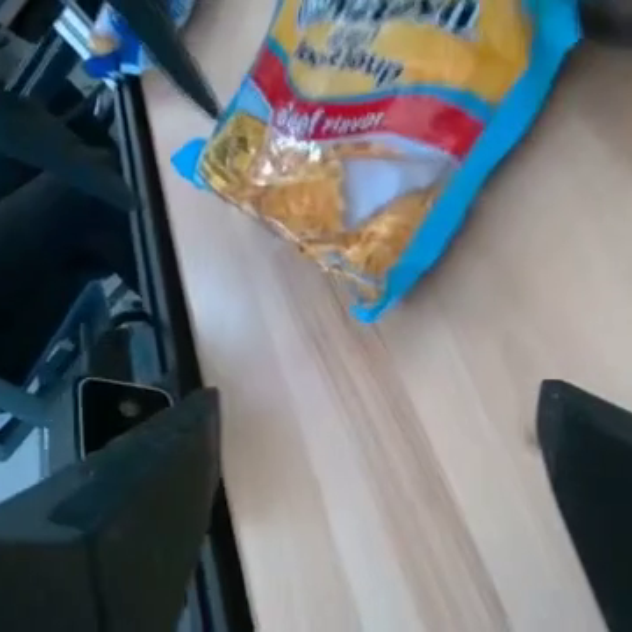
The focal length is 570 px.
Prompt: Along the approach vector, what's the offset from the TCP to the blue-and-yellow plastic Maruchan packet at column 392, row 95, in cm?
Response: 10.3 centimeters

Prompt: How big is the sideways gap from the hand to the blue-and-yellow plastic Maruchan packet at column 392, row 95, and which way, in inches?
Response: 0.4 inches to the right

